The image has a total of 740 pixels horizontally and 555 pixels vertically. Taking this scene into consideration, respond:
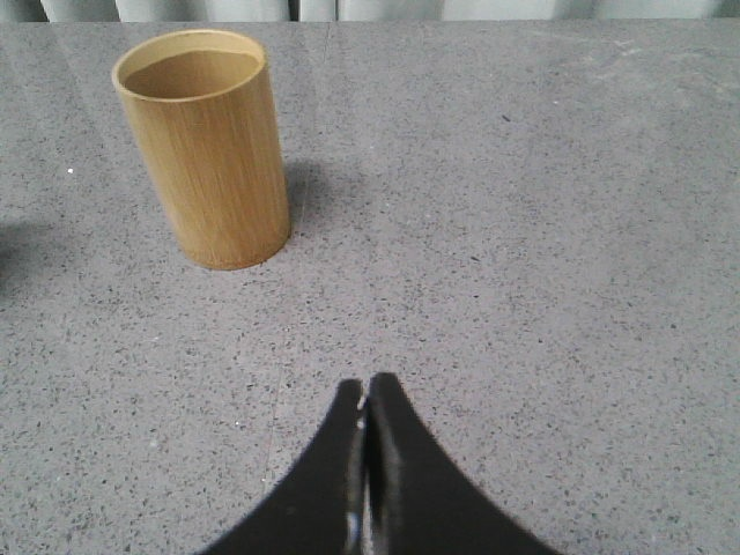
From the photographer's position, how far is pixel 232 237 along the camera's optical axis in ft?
1.18

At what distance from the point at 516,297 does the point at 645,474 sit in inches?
4.81

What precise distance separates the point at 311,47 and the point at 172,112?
1.118 ft

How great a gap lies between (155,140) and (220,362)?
0.13 metres

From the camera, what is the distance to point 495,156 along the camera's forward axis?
46.5cm

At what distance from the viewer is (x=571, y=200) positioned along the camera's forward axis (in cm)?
42.6

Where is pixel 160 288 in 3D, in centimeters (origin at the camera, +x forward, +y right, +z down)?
(37.3, -13.4, 1.6)

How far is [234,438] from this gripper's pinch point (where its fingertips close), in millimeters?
209

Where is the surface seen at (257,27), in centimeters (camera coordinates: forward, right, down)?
(62.5, -11.9, -25.8)

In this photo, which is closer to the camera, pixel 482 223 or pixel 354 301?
pixel 354 301

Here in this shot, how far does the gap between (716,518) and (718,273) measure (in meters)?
0.17

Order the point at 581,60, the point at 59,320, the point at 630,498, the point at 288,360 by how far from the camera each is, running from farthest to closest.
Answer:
the point at 581,60
the point at 59,320
the point at 288,360
the point at 630,498

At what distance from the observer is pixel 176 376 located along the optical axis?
12.93 inches

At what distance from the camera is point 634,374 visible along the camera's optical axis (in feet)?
1.07

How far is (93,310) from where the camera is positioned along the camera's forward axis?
36.2 centimetres

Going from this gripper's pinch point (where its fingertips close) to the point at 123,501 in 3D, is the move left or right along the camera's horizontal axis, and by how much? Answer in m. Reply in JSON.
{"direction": "left", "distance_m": 0.122}

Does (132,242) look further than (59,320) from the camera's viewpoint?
Yes

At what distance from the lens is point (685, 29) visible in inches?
23.91

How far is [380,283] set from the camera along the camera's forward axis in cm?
37.4

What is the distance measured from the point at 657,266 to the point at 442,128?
20.7 centimetres

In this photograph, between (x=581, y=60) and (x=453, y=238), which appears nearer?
(x=453, y=238)

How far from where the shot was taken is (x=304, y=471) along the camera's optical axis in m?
0.08

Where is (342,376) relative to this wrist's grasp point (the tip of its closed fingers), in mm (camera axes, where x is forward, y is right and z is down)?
(210, -16, 32)

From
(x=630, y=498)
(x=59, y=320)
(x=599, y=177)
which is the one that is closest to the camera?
(x=630, y=498)

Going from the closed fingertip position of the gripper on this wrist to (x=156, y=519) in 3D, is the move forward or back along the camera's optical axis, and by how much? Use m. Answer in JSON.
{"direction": "forward", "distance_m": 0.159}

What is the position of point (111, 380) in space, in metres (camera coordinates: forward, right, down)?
(0.327, -0.145, 0.067)

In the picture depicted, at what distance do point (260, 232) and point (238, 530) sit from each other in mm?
315
